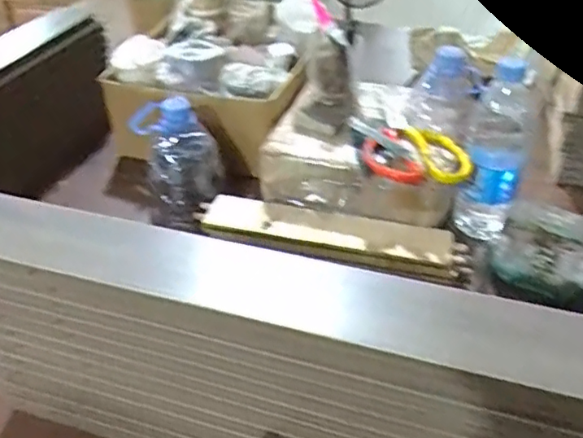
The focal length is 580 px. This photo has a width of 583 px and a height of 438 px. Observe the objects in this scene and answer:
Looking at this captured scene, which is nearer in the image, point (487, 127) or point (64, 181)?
point (487, 127)

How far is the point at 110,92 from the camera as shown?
784 millimetres

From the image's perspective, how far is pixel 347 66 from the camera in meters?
0.691

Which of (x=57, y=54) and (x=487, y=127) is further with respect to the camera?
(x=57, y=54)

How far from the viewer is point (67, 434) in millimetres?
504

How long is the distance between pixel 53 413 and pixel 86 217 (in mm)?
185

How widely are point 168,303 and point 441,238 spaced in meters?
0.360

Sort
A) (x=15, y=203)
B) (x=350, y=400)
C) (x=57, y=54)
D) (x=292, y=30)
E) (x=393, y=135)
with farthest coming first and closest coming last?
(x=292, y=30), (x=57, y=54), (x=393, y=135), (x=15, y=203), (x=350, y=400)

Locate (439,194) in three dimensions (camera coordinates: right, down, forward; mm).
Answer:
(163, -26, 636)

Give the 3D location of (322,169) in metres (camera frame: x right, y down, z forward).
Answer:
(0.036, -0.057, 0.666)

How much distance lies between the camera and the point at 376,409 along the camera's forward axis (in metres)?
0.379

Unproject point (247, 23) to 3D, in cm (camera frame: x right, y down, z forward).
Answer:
(-6.7, -29.9, 88.3)

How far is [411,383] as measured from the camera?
358mm

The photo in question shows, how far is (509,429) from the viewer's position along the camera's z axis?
13.75 inches

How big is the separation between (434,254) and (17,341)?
41.4 cm

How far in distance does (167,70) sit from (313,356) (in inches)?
18.35

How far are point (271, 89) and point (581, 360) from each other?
1.629 feet

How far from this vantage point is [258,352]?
1.245 ft

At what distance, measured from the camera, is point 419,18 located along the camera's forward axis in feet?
5.297

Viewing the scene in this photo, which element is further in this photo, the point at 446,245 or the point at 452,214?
the point at 452,214

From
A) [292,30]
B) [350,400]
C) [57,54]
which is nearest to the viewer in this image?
[350,400]

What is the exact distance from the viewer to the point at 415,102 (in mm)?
693

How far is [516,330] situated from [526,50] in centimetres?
71.7
